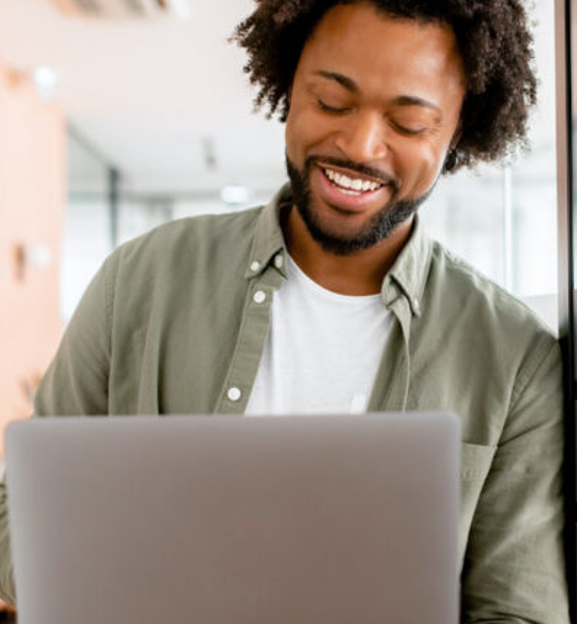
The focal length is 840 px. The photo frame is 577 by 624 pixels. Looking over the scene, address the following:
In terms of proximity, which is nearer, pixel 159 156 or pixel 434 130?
pixel 434 130

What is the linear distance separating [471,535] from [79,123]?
5422 millimetres

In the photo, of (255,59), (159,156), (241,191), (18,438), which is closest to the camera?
(18,438)

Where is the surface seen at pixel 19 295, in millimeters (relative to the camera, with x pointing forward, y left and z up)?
(4833, 1505, 93)

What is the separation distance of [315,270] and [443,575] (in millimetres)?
535

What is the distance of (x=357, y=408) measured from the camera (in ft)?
3.34

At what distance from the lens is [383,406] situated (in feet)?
3.31

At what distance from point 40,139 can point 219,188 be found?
11.9ft

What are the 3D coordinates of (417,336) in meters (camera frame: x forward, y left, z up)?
(1.05, -0.16, -0.03)

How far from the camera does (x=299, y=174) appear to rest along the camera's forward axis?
1079 mm

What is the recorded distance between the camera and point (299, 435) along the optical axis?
0.64 metres

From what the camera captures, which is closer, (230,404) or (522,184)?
(230,404)

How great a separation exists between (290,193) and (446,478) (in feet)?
2.07

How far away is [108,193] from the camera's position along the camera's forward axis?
25.3 ft

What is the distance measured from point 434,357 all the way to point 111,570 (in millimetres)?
508

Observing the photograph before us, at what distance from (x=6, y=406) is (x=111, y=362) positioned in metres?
3.75

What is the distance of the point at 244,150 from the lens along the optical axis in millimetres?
6920

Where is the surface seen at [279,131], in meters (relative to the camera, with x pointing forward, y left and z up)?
(6.21, 0.07, 1.31)

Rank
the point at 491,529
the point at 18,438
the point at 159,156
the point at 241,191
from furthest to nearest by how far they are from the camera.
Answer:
1. the point at 241,191
2. the point at 159,156
3. the point at 491,529
4. the point at 18,438

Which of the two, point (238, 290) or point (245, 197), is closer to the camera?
point (238, 290)

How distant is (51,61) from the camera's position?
14.4ft

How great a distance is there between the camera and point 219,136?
6.29 metres

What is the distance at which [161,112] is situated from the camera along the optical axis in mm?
5425
